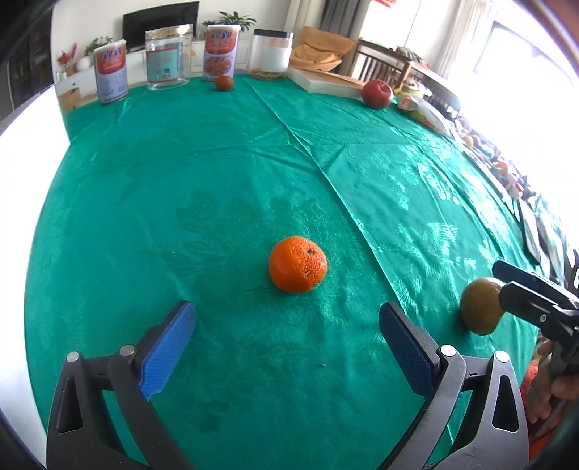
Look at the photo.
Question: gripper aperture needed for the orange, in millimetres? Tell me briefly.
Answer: For the orange, the width is 33 mm.

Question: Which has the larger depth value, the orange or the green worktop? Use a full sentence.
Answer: Out of the orange and the green worktop, the one further from the camera is the green worktop.

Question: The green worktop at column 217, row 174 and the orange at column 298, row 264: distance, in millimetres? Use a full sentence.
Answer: The distance from the green worktop to the orange is 114 mm.

